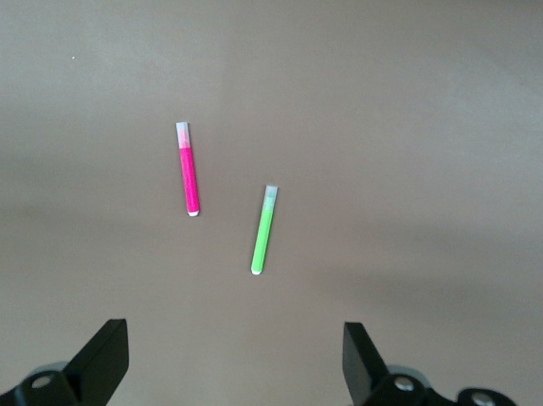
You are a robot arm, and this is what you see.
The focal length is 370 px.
Looking at the picture, is the magenta-pink pen seen at (189, 176) to the right or to the left of the fingertips?
=> left
With the green pen seen at (271, 190) as the reference, is the magenta-pink pen seen at (189, 176) to its left or right in the image?
=> left
